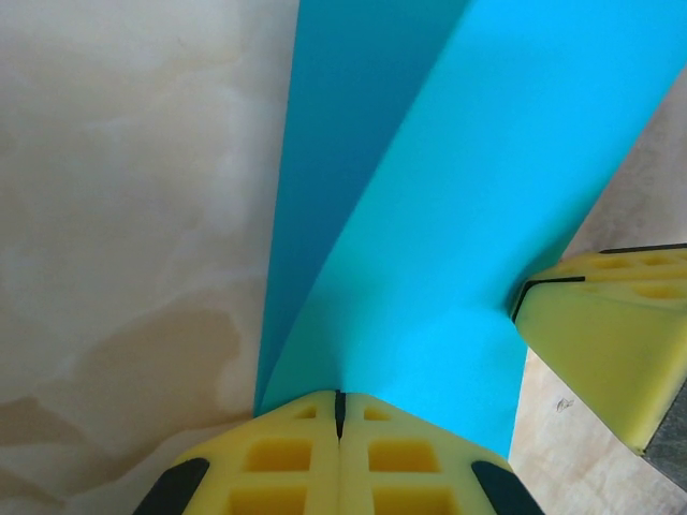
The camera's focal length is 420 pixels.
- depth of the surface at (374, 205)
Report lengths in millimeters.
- 84 mm
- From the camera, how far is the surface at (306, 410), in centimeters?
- 8 cm
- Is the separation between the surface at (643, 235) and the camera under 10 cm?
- nope
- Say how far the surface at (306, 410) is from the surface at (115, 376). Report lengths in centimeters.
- 3 cm
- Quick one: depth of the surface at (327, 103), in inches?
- 3 in
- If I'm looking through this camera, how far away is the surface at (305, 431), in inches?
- 3 in
